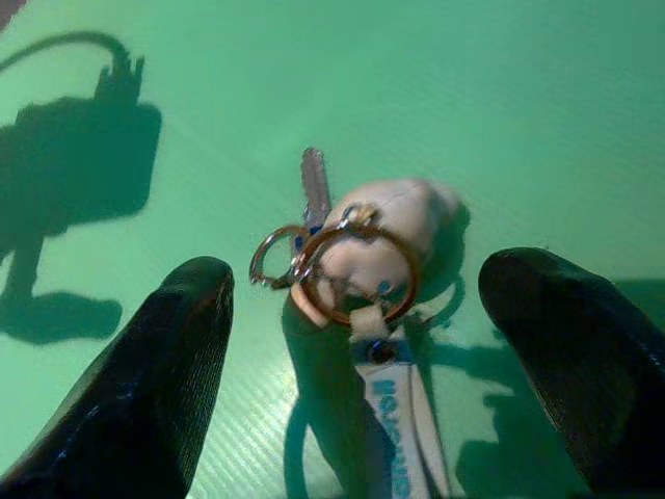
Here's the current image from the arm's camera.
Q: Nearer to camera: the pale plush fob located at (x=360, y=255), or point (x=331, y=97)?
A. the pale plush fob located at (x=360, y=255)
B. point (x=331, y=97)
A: A.
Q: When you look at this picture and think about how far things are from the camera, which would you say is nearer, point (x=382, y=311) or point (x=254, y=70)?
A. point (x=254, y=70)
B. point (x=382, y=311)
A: B.
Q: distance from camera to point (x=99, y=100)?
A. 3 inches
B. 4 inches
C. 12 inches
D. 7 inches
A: D.
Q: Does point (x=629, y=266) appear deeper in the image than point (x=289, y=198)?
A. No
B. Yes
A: A.
